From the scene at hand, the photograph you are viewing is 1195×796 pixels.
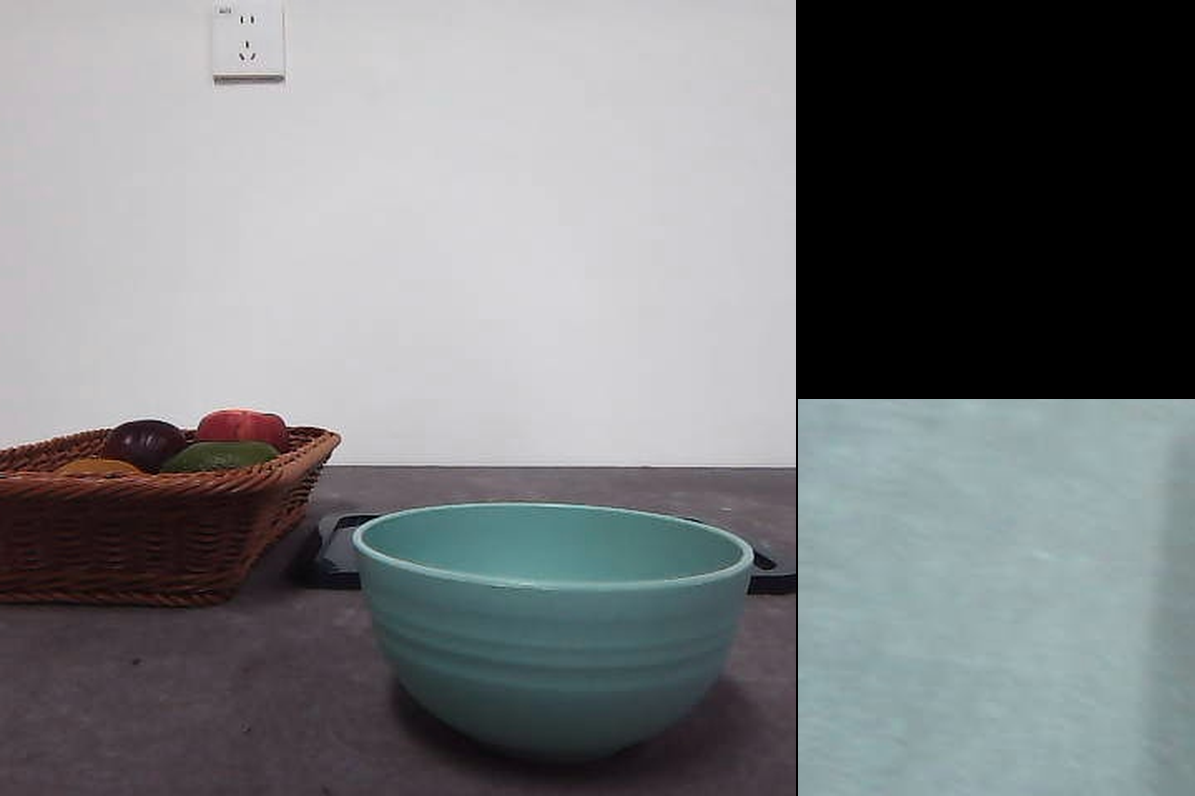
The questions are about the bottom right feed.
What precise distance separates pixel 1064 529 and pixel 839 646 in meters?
0.115

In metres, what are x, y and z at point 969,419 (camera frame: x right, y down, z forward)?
(-0.013, -0.092, 0.474)

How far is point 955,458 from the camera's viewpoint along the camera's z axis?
44.0cm

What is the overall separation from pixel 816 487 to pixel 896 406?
91 millimetres

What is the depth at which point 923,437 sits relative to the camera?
45.6 centimetres

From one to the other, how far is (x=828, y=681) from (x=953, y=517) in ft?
0.367

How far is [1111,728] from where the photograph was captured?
29.0cm

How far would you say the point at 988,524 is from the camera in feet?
1.285

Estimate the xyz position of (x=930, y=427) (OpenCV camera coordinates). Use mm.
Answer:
(-32, -86, 464)

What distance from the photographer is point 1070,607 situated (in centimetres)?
34.3

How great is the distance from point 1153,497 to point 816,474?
153mm

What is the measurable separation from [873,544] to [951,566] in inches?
1.39

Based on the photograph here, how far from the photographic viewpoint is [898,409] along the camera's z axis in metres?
0.480

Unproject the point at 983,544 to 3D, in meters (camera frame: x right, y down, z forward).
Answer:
(-0.005, -0.022, 0.379)

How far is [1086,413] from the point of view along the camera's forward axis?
1.589ft

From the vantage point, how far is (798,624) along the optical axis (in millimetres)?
336

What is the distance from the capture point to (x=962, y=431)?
46.3cm
